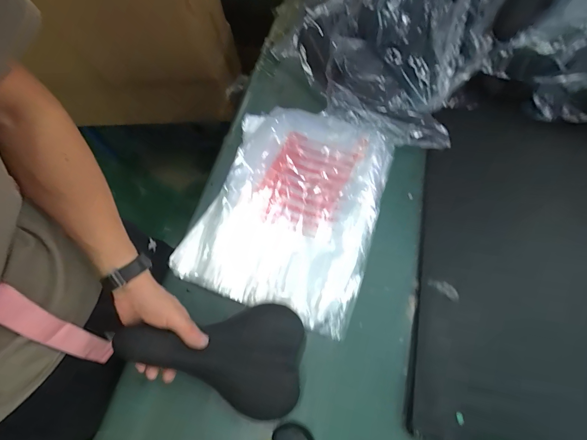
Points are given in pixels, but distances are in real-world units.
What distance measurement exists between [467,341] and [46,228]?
0.602 m

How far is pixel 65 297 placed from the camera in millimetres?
402

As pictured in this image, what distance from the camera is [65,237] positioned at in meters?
0.390

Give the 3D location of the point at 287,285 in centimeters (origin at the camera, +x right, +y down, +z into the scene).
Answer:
(-1.0, 11.5, 54.3)

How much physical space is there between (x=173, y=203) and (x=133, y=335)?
1.239 metres

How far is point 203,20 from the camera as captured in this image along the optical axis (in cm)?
87.8

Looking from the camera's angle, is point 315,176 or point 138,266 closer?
point 138,266

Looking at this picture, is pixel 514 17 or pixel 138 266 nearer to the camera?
pixel 138 266

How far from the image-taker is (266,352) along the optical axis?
0.445m

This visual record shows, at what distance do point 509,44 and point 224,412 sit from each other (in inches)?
31.86

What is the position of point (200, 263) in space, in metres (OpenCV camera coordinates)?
(-0.174, 0.080, 0.575)

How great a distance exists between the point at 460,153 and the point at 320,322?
470 mm

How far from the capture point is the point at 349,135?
2.190 feet

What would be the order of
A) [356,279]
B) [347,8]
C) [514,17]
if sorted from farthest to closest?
1. [347,8]
2. [514,17]
3. [356,279]

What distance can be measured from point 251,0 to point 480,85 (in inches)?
33.86

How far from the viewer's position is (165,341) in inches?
16.53

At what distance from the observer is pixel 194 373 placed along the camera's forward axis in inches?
17.01

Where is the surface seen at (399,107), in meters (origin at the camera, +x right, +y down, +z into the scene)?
(0.225, -0.238, 0.651)

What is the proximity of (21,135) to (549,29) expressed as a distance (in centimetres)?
88.7

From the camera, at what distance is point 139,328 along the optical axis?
1.402ft

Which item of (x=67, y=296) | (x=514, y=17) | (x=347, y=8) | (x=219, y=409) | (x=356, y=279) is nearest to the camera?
(x=67, y=296)

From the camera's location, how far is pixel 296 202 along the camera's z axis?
62.1 centimetres

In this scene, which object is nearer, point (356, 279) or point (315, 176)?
point (356, 279)
